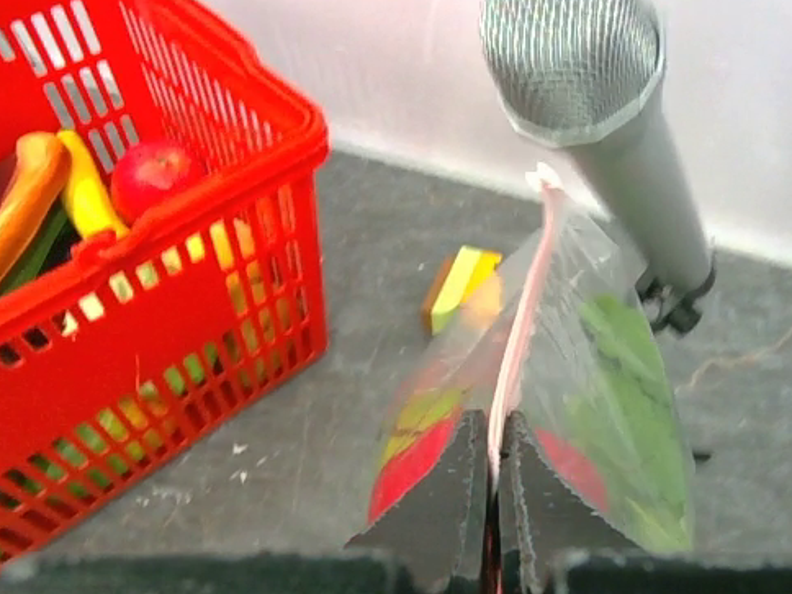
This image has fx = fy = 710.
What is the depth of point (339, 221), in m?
0.704
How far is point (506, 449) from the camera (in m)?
0.119
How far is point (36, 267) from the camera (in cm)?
55.9
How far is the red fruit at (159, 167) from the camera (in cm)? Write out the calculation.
Actual size ≈ 7.2 cm
Edges: (111, 199), (186, 150)
Apparent size = √((186 − 111)² + (199 − 150)²) = 90 px
Distance = focal length × actual size ÷ apparent size = 710 × 7.2 ÷ 90 = 56.8 cm
